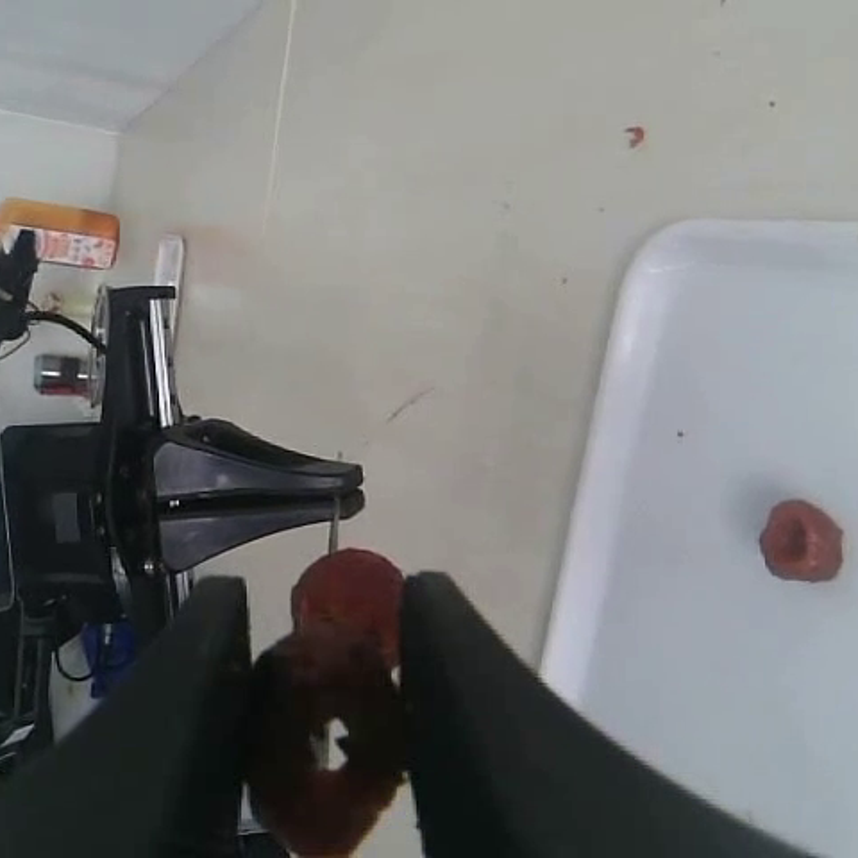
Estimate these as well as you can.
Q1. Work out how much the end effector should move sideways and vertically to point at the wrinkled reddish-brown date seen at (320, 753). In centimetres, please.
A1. Left: 0.1 centimeters, down: 0.5 centimeters

